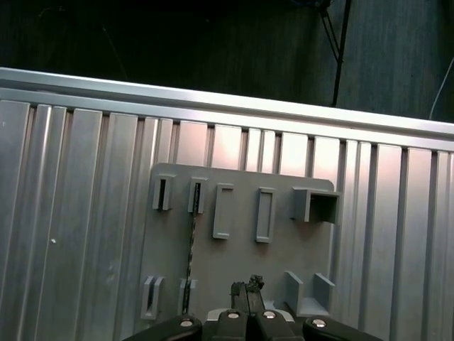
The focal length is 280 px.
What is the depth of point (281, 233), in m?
0.32
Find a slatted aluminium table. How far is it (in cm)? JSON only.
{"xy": [72, 214], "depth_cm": 30.6}
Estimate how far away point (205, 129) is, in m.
0.32
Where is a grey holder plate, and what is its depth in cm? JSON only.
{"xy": [241, 259], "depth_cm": 31.2}
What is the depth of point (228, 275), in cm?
31.0
